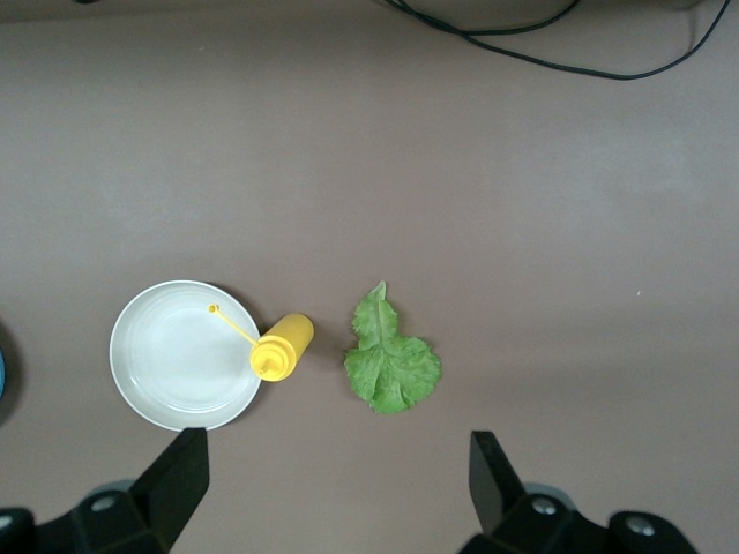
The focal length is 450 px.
Q1. If this photo were turned upside down, would the green lettuce leaf show up to the left or right of the yellow squeeze bottle near (281,346)?
A1. left

Q2. In which direction, leftward or rightward from the camera, would a sideways sweep of the green lettuce leaf bring it into contact with the yellow squeeze bottle near (281,346)?
A2. leftward

